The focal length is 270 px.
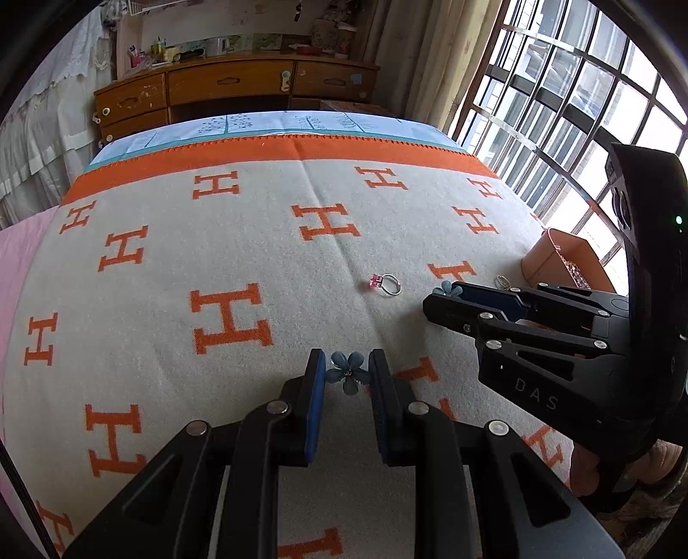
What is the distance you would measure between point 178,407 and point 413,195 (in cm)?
27.6

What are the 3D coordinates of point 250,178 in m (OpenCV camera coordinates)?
(-0.090, -0.111, 0.232)

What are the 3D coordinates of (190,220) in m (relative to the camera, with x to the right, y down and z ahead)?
(-0.125, -0.058, 0.186)

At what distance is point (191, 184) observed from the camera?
0.703 ft

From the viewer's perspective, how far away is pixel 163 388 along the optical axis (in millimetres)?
113

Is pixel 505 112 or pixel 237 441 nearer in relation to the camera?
pixel 237 441

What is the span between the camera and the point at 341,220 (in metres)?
0.213

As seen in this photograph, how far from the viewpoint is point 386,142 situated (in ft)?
1.132

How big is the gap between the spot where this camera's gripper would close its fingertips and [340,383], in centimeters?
1.6

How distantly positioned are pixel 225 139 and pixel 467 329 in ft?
1.125

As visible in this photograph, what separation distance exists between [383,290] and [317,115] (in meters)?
0.371

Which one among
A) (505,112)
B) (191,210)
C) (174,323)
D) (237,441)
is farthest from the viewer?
(505,112)

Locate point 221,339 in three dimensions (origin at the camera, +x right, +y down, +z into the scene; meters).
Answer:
(-0.069, 0.027, 0.138)

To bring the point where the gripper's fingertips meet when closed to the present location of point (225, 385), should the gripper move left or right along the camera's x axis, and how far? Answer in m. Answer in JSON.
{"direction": "left", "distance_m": 0.061}

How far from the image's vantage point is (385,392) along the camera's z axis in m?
0.088

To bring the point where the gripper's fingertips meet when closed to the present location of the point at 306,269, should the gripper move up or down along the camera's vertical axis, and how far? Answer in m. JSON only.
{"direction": "up", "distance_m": 0.049}

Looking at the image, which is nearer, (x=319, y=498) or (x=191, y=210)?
(x=319, y=498)

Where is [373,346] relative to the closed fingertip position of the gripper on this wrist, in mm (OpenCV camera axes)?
(19, -2, 23)

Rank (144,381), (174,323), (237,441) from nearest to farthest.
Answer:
1. (237,441)
2. (144,381)
3. (174,323)

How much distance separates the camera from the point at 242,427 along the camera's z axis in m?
0.068

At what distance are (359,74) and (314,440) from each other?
1.177 m

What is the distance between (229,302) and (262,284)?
0.024 m

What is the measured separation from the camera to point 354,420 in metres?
0.126

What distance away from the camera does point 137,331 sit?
0.415 feet

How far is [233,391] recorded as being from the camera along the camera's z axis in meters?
0.122

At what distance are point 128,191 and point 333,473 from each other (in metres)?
0.309
